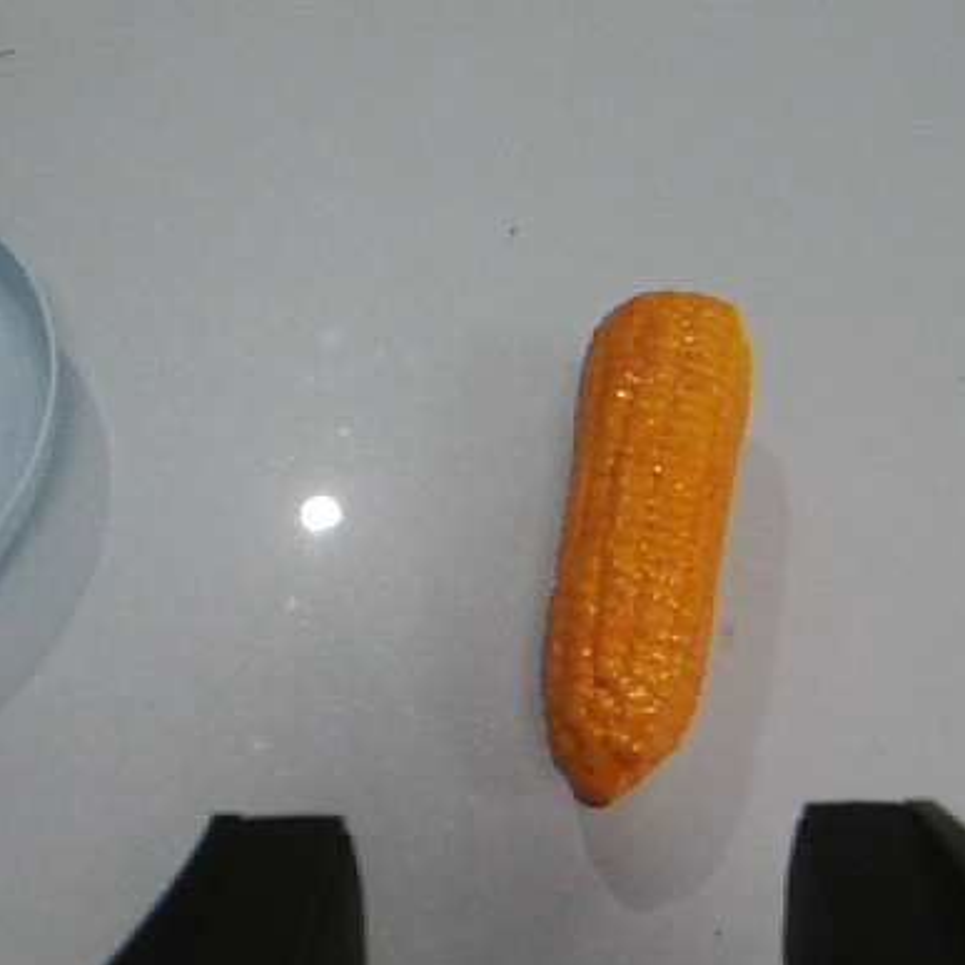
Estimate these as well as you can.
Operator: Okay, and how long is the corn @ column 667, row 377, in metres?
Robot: 0.129 metres
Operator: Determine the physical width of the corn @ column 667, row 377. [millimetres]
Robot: 37 millimetres
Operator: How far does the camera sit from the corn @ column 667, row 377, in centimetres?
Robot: 29.7 centimetres
